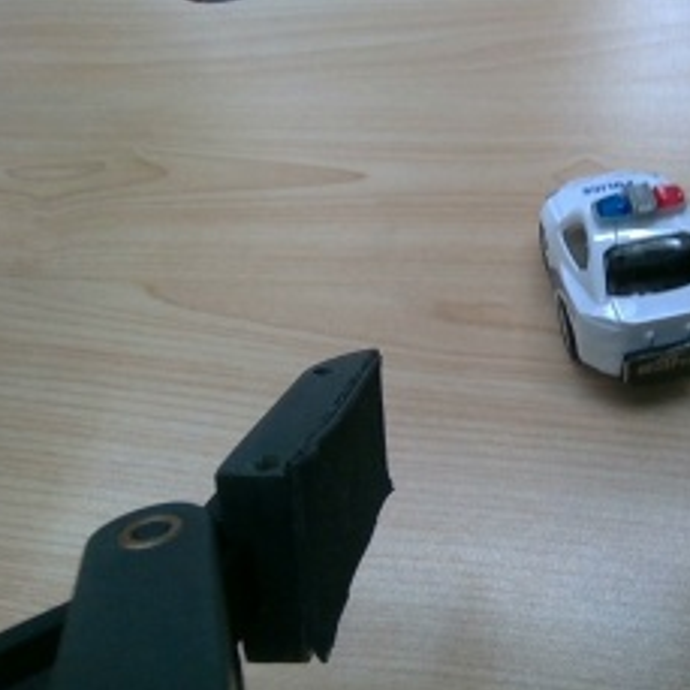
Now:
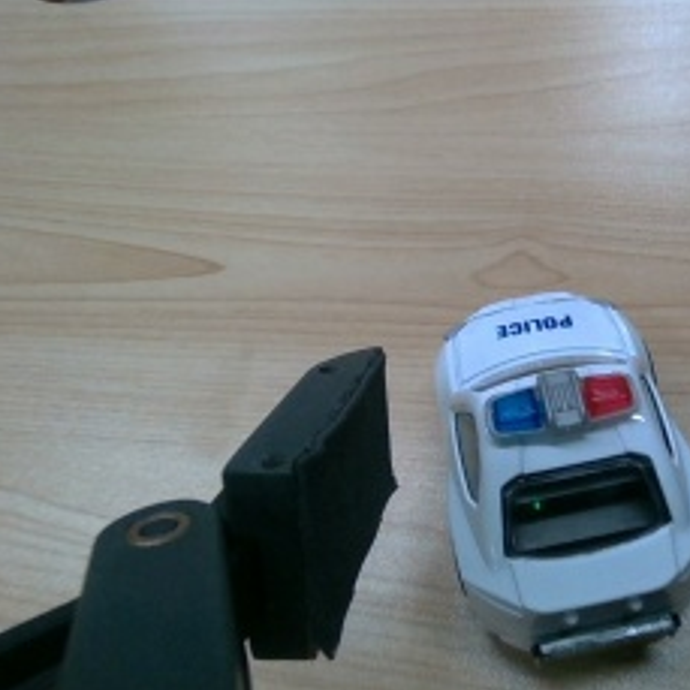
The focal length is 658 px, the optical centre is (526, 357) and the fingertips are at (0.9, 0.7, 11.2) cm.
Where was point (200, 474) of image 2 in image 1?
[370, 302]
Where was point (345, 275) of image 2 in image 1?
[458, 178]
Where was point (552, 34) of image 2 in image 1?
[594, 15]
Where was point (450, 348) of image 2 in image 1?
[552, 201]
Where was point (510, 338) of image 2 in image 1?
[593, 194]
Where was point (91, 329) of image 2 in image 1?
[275, 218]
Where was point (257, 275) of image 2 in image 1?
[392, 180]
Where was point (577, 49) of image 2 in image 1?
[614, 25]
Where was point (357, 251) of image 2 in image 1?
[464, 163]
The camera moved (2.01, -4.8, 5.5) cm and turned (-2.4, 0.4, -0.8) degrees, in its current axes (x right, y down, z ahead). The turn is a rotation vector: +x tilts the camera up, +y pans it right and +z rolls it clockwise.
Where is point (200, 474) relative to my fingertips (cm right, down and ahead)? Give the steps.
Same point in image 1: (370, 302)
Lens distortion: small
Corrected for the turn = (370, 302) rotated by (2.4, -0.4, 0.8) degrees = (365, 272)
Disparity in y = 272 - 474 = -202 px
Pixels from centre = 272 - 357 = -85 px
Depth = (focal length * move down - pixels from centre * move ahead) / disparity = (658 * (-4.8) - (-85) * 5.5) / (-202) = (-3158.4 - (-467.5)) / (-202) = -2690.9 / (-202) = 13.3 cm
Right of the camera = (x - centre x) * depth / focal length = (200 - 526) * 13.3 / 658 = -6.6 cm
Down from the camera = (y - centre y) * depth / focal length = (474 - 357) * 13.3 / 658 = 2.4 cm
Offset = (right, down, depth) - fingertips = (-6.6, 2.4, 13.3) - (0.9, 0.7, 11.2) = (-7.5, 1.7, 2.1) cm
Between the fingers? no
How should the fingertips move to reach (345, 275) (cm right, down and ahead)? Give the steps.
Same point in image 1: (458, 178)
Lens distortion: small
Corrected for the turn = (458, 178) rotated by (2.4, -0.4, 0.8) degrees = (455, 147)
Disparity in y = 147 - 275 = -128 px
Pixels from centre = 147 - 357 = -210 px
Depth = (focal length * move down - pixels from centre * move ahead) / disparity = (658 * (-4.8) - (-210) * 5.5) / (-128) = (-3158.4 - (-1155)) / (-128) = -2003.4 / (-128) = 15.7 cm
Right of the camera = (x - centre x) * depth / focal length = (345 - 526) * 15.7 / 658 = -4.3 cm
Down from the camera = (y - centre y) * depth / focal length = (275 - 357) * 15.7 / 658 = -2.0 cm
Offset = (right, down, depth) - fingertips = (-4.3, -2.0, 15.7) - (0.9, 0.7, 11.2) = (-5.2, -2.7, 4.5) cm
Between the fingers? no
